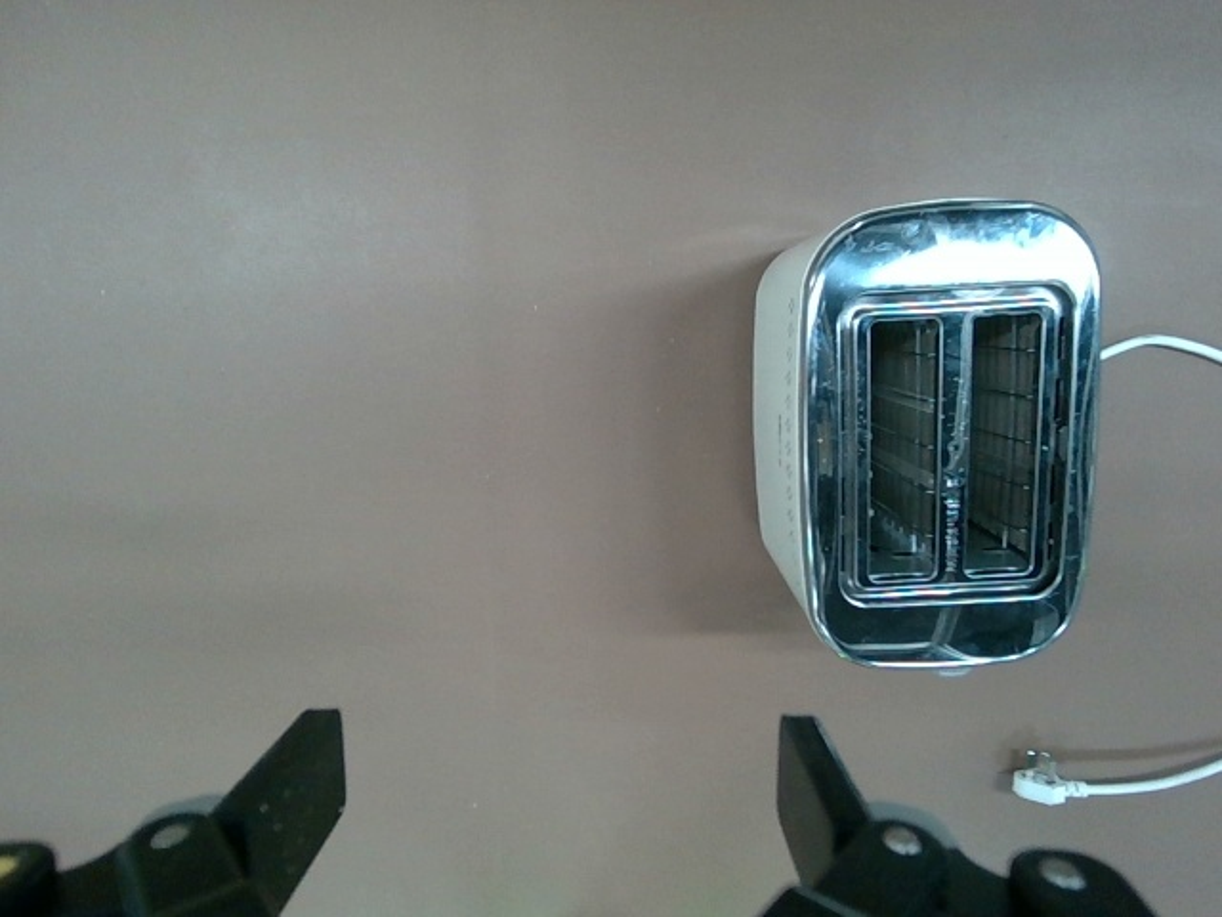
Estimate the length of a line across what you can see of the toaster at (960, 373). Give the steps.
Real size ≈ 24.2 cm
Edges: (813, 623), (1055, 213)
Apparent size = √((1055 - 813)² + (623 - 213)²) = 476 px
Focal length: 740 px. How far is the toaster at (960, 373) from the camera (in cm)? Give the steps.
Distance = focal length · real size / apparent size = 740 · 24.2 / 476 = 37.6 cm
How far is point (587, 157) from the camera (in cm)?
52.8
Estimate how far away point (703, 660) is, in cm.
59.7
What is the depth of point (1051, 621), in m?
0.400
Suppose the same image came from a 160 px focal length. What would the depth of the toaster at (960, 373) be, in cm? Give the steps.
Distance = focal length · real size / apparent size = 160 · 24.2 / 476 = 8.1 cm
